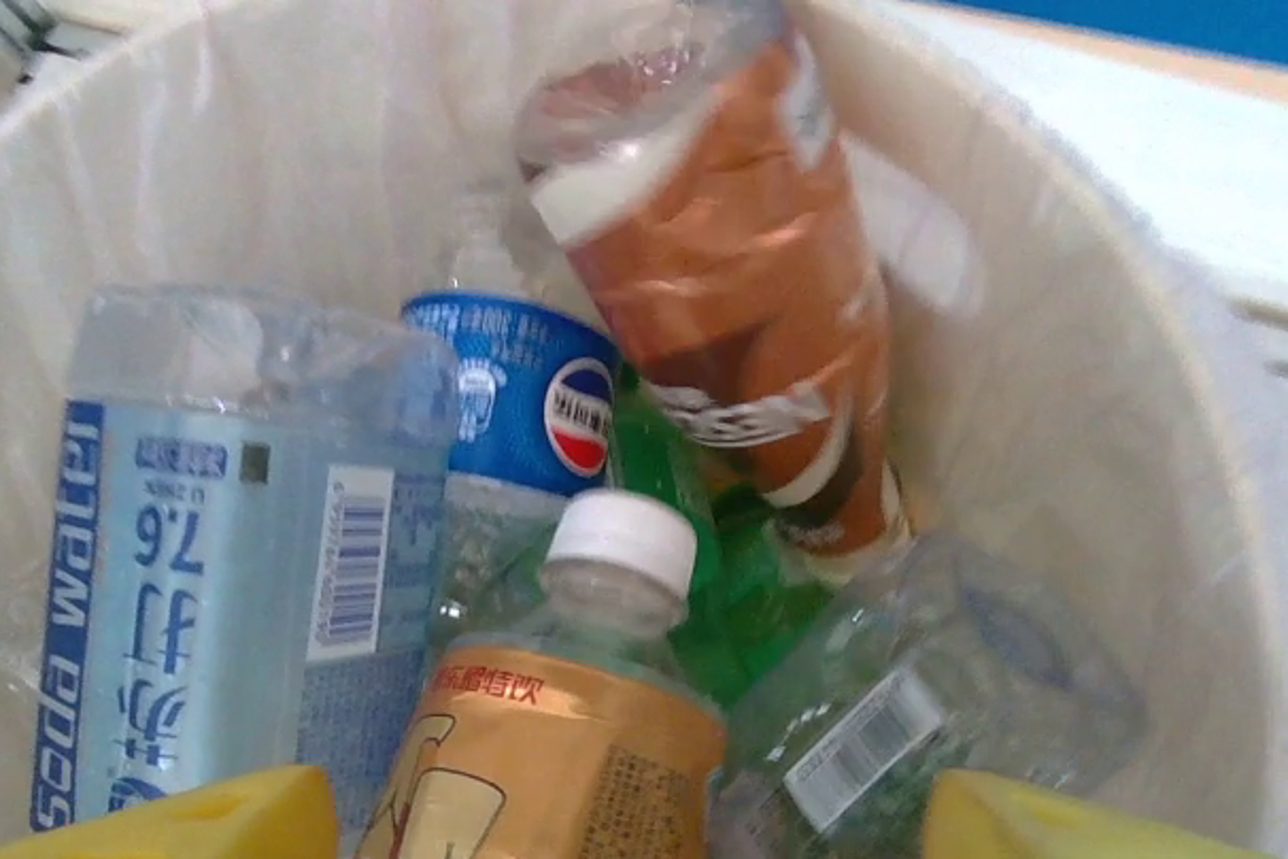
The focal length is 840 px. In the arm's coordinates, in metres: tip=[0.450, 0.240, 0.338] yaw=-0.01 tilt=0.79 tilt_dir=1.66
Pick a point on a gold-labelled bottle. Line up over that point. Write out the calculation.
Gold-labelled bottle: pixel (560, 809)
Where the gripper would land: (657, 803)
Offset right in the image ≈ -0.015 m
Offset up in the image ≈ -0.001 m
Image right, in the arm's axes = (cos(yaw), sin(yaw)) = (cos(-0.01), sin(-0.01)) = (1.000, -0.010)
Image up, in the arm's axes = (-sin(yaw), cos(yaw)) = (0.010, 1.000)
Move = offset right × image right + offset up × image up = -0.015 × (1.000, -0.010) + (-0.001) × (0.010, 1.000) = (-0.015, -0.001) m
Target = tip + move = (0.450, 0.240) + (-0.015, -0.001) = (0.435, 0.239) m
Length of the move = √((-0.015)² + (-0.001)²) = 0.015 m
Lined up already (within 0.02 m)? 0.015 < 0.02, so yes
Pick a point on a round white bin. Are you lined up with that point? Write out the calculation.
Round white bin: pixel (1093, 428)
Where the gripper would land: (657, 803)
Offset right in the image ≈ 0.075 m
Offset up in the image ≈ 0.061 m
Image right, in the arm's axes = (cos(yaw), sin(yaw)) = (cos(-0.01), sin(-0.01)) = (1.000, -0.010)
Image up, in the arm's axes = (-sin(yaw), cos(yaw)) = (0.010, 1.000)
Move = offset right × image right + offset up × image up = 0.075 × (1.000, -0.010) + 0.061 × (0.010, 1.000) = (0.076, 0.060) m
Target = tip + move = (0.450, 0.240) + (0.076, 0.060) = (0.526, 0.300) m
Length of the move = √(0.076² + 0.060²) = 0.097 m
Lined up (within 0.02 m)? 0.097 ≥ 0.02, so no
